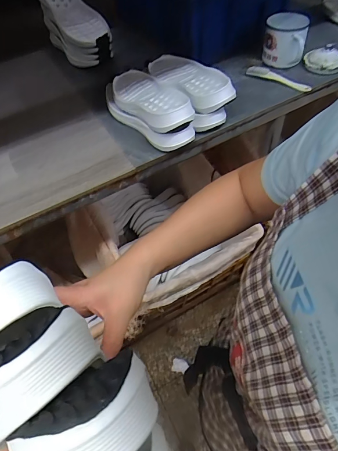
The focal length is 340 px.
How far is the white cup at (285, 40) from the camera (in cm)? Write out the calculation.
Opposite edges: (285, 12), (285, 69)
True size: about 14.0 cm
Size in the image = 69 - 12 = 57 px
Depth = focal length * true size / size in the image = 340 * 14.0 / 57 = 83.5 cm
